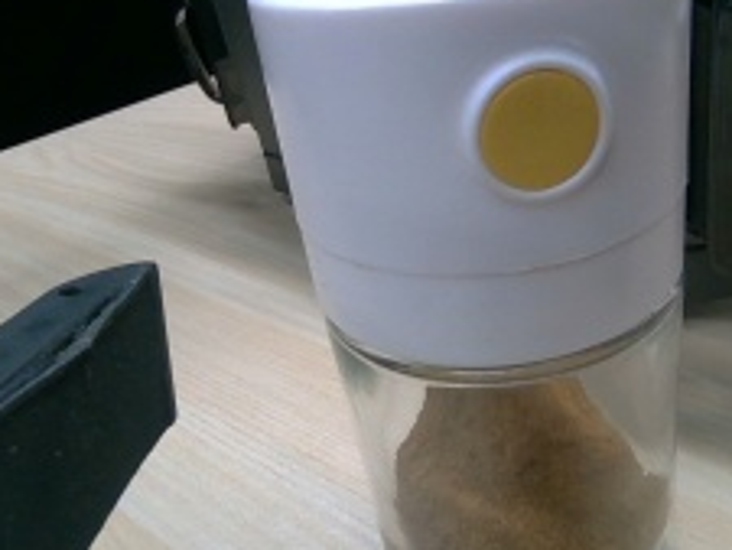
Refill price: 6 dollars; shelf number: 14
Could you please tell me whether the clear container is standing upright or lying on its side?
The clear container is standing upright.

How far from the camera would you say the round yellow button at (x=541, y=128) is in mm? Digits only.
76

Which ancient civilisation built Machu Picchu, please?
The Inca

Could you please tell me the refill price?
The refill price is 6 dollars.

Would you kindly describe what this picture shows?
A clear container of brown powder with a white top and a round yellow button stands on a light wood-grain surface, with dark objects around it.

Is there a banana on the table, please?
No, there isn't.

